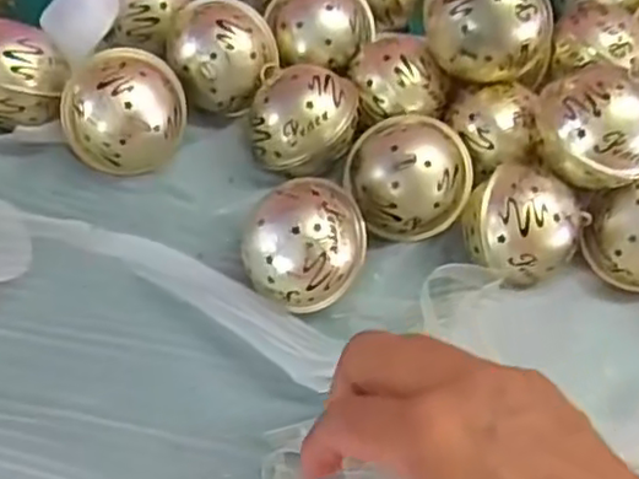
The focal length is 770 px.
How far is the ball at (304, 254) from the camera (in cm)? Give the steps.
Endpoints: (303, 177), (303, 314)
Physical size ≈ 6.3 cm
Size in the image = 314 − 177 = 137 px
Depth = focal length × physical size / size in the image = 770 × 6.3 / 137 = 35.4 cm
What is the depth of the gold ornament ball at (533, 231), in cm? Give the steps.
Endpoints: (473, 191), (573, 254)
Physical size ≈ 5.7 cm
Size in the image = √((573 − 473)² + (254 − 191)²) = 118 px
Depth = focal length × physical size / size in the image = 770 × 5.7 / 118 = 37.2 cm
